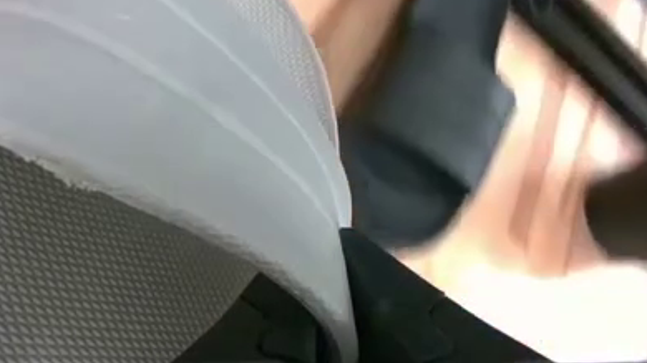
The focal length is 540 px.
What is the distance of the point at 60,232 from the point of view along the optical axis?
0.111 metres

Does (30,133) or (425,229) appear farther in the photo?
(425,229)

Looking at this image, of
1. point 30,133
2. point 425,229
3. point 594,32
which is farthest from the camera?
point 594,32

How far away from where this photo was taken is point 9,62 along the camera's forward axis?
0.070 m

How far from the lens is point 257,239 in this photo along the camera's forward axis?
0.078 m

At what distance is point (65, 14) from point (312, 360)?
0.065 m

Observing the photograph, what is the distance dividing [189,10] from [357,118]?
229mm

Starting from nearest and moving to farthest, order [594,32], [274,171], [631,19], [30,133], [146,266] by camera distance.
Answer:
[30,133], [274,171], [146,266], [594,32], [631,19]

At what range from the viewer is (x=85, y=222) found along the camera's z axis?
112 mm

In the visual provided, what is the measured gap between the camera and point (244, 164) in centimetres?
8.5

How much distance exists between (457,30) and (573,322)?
0.251m

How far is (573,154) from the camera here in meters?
0.501

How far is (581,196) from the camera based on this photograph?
0.492m

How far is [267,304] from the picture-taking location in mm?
74

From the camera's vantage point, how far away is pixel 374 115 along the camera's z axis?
0.323 meters

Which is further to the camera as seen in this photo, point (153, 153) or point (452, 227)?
point (452, 227)

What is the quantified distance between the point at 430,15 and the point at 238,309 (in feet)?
1.190

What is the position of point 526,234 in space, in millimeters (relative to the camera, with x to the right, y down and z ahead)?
(160, 41, 442)

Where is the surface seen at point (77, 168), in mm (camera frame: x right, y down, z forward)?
(-30, -2, 65)

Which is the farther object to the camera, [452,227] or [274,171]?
[452,227]

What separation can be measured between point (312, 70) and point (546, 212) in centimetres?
36.6

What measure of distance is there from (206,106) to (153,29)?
0.019m

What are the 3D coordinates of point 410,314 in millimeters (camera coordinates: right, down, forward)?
(11, 17, 71)
